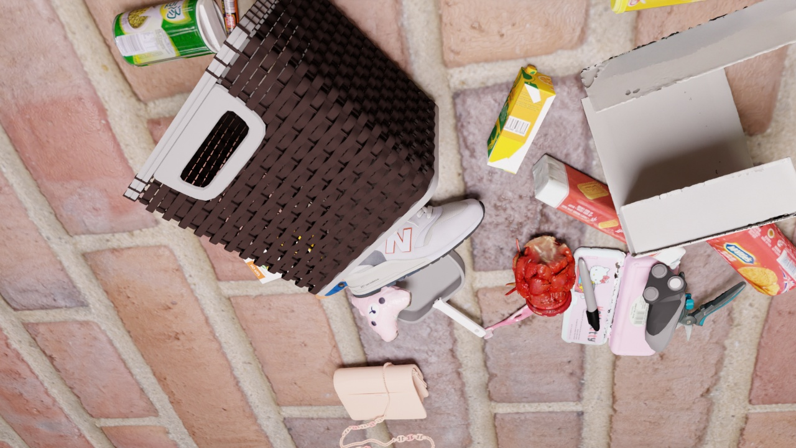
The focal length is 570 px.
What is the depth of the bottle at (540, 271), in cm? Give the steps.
Opposite edges: (543, 235), (542, 316)
Actual size ≈ 12.1 cm
Size in pixels = sqrt((543 - 542)^2 + (316 - 235)^2) = 81 px
Distance = focal length * actual size / size in pixels = 570 * 12.1 / 81 = 85.1 cm
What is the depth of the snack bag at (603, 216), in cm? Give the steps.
Opposite edges: (533, 172), (685, 251)
Actual size ≈ 23.4 cm
Size in pixels = sqrt((685 - 533)^2 + (251 - 172)^2) = 171 px
Distance = focal length * actual size / size in pixels = 570 * 23.4 / 171 = 78.0 cm
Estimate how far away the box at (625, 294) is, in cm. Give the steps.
Opposite edges: (573, 254), (683, 254)
Actual size ≈ 17.3 cm
Size in pixels = 683 - 573 = 110 px
Distance = focal length * actual size / size in pixels = 570 * 17.3 / 110 = 89.6 cm
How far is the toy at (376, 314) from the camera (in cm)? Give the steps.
Opposite edges: (349, 299), (411, 299)
Actual size ≈ 9.8 cm
Size in pixels = 411 - 349 = 62 px
Distance = focal length * actual size / size in pixels = 570 * 9.8 / 62 = 90.1 cm
